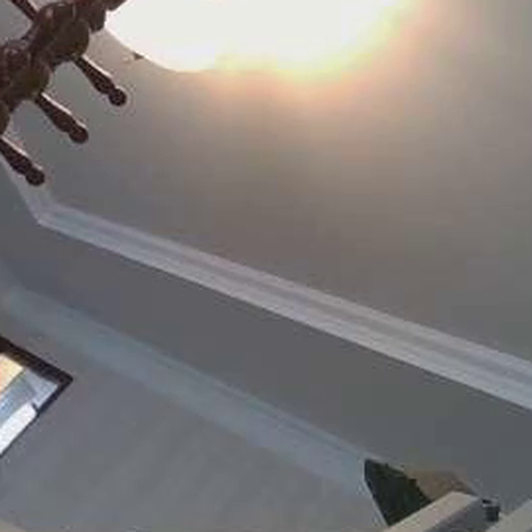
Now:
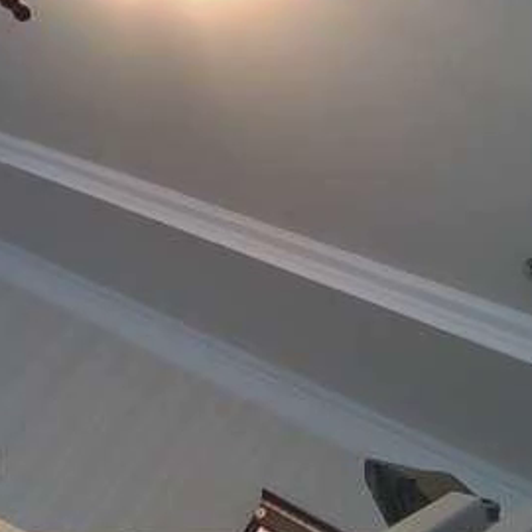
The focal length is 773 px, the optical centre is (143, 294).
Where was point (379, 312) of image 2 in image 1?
[502, 404]
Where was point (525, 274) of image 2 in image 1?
out of view
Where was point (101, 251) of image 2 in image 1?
[202, 337]
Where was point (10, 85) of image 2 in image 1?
[113, 173]
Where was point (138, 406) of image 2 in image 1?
[241, 499]
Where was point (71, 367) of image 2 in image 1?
[172, 456]
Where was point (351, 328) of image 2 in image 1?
[471, 420]
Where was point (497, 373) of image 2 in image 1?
out of view
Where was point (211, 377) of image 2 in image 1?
[318, 470]
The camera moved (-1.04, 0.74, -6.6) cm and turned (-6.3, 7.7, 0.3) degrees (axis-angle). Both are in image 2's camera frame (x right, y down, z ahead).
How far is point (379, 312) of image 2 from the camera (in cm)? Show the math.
In image 1: (502, 404)
Lens distortion: small
Corrected for the turn = (502, 404) rotated by (6.3, -7.7, -0.3) degrees = (380, 313)
Shift in x = 380 - 379 = 1 px, too small to triangulate
Estimated depth ≈ 296.5 cm
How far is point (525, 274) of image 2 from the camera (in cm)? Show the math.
In image 1: out of view, so can't triangulate
Estimated depth ≈ 253.9 cm
